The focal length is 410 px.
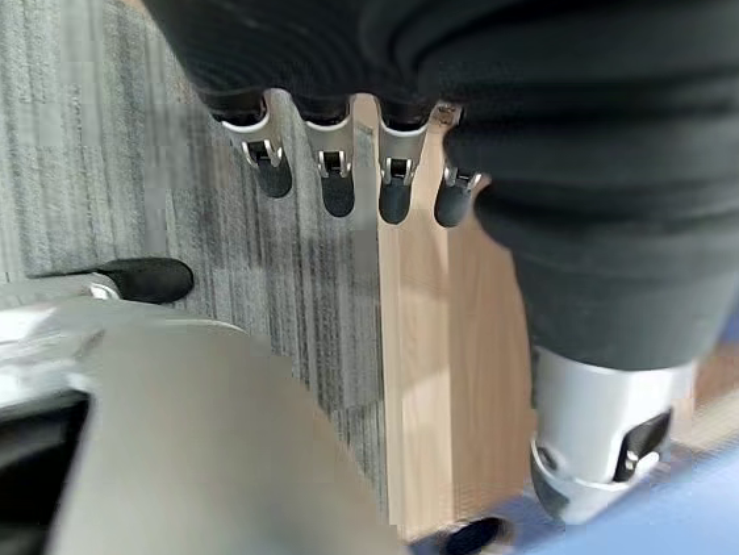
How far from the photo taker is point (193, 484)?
0.289 ft

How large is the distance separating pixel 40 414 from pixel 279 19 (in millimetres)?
125

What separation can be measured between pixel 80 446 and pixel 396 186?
0.13 m

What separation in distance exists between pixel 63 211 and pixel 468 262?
1.940 ft

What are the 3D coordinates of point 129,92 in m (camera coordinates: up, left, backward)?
(0.231, 0.303, -0.543)

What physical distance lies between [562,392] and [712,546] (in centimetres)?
17.2

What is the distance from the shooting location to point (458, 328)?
72.3 centimetres

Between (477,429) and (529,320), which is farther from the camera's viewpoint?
(477,429)

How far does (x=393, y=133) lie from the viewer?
13.9cm

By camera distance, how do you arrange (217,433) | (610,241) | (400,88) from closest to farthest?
1. (610,241)
2. (400,88)
3. (217,433)

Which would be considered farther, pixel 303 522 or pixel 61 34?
pixel 61 34

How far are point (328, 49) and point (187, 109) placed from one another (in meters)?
0.59

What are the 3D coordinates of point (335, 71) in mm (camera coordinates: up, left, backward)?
(36, 6, -77)

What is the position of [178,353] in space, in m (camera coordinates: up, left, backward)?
(-0.025, 0.064, -0.135)

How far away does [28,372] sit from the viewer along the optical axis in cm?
12.7

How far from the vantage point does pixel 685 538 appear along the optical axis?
0.544 ft

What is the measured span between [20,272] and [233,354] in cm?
50.5

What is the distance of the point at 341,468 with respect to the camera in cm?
10.7

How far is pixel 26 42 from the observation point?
49.5 cm

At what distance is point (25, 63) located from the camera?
0.49m

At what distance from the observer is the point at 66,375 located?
12.4 cm

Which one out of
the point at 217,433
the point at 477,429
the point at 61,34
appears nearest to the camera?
the point at 217,433

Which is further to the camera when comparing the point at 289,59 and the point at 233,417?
the point at 233,417
